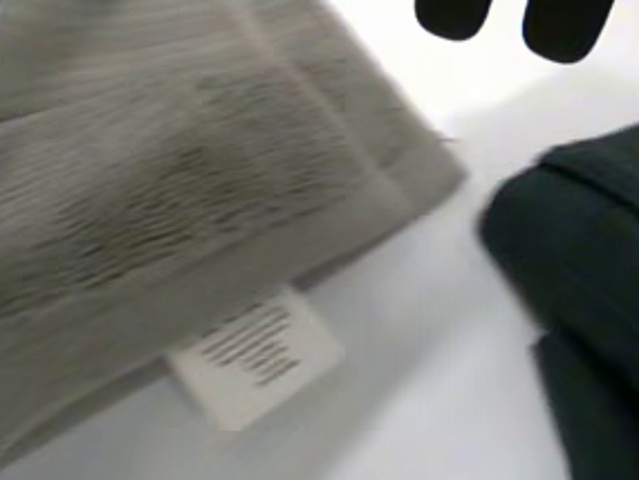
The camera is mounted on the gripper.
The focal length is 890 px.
Prompt: In this photo, does the spot at pixel (34,162) lie less than 0.5 m from the point the shot was taken from? True or false?
Response: true

Prompt: How far is the white label seen at (258,355) from where the picture was taken?
Response: approximately 0.238 m

Prompt: How far off is the spot at pixel (245,268) from whoever took this picture?
Response: approximately 0.247 m

Prompt: Say the depth of the spot at pixel (238,306).
Response: approximately 0.240 m

Prompt: Would you say the spot at pixel (247,254) lies more than 0.1 m from where the camera is? True or false?
Response: true

Prompt: What's the spatial distance between the spot at pixel (245,268) and the white label seen at (258,355)?
Response: approximately 0.025 m

Prompt: What's the distance to the spot at pixel (135,211) from the camera position?
Response: approximately 0.232 m

